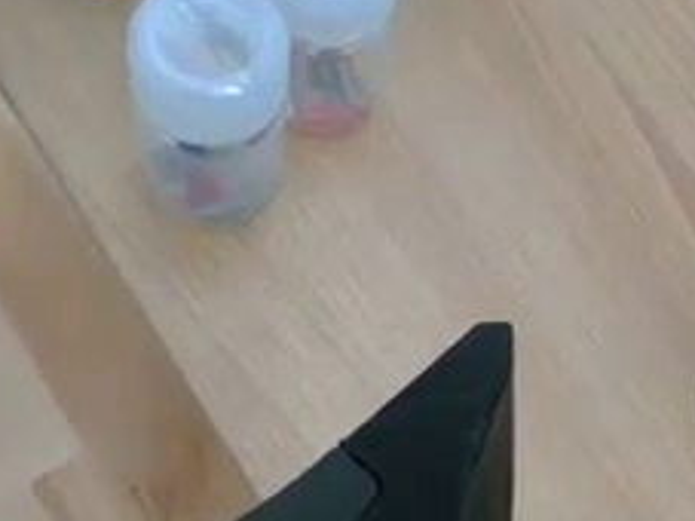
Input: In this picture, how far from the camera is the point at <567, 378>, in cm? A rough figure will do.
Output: 25 cm.
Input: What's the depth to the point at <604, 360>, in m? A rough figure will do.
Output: 0.25 m.
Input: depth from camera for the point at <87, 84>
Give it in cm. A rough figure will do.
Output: 27 cm.
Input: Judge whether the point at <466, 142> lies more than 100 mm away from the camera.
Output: Yes.
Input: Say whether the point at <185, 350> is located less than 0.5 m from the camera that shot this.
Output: Yes.
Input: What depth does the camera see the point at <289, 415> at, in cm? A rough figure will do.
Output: 24 cm.
